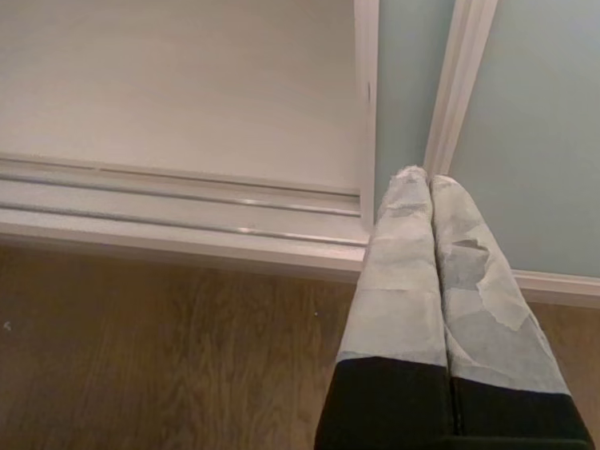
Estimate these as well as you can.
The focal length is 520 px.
<question>How far is the spot at [109, 49] from where the picture was taken, in centimetres? A rough figure will do.</question>
<answer>Maybe 83 centimeters.</answer>
<question>distance from camera to the spot at [9, 45], in centimetres? A rough figure will do.</question>
<answer>The spot at [9, 45] sits about 85 centimeters away.</answer>
<question>what is distance of the spot at [33, 109] to the camera
(in centimetres) A rough figure will do.</question>
<answer>80 centimeters.</answer>
<question>Given the spot at [365, 55] and the spot at [103, 256], return the one closer to the camera.</question>
<answer>The spot at [365, 55], by the look of it.</answer>
<question>I want to know how far the spot at [280, 94] is from the camera. (in centimetres) A rough figure will do.</question>
<answer>Somewhere near 77 centimeters.</answer>
<question>Does the gap between the lens and the spot at [92, 287] exceed 190 centimeters? True or false?</question>
<answer>False</answer>
<question>Between the spot at [33, 109] and the spot at [92, 287], what's the distance, in centimetres? A rough figure will do.</question>
<answer>The distance is about 27 centimeters.</answer>
